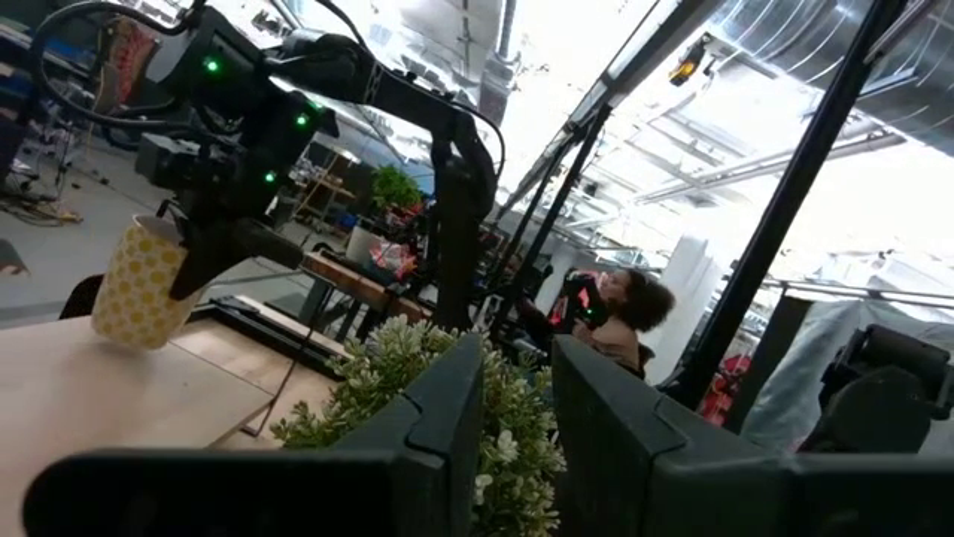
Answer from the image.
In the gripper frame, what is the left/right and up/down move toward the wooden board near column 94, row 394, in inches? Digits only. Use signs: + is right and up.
(-12.3, -6.3)
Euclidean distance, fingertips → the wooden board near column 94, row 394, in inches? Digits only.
16.3
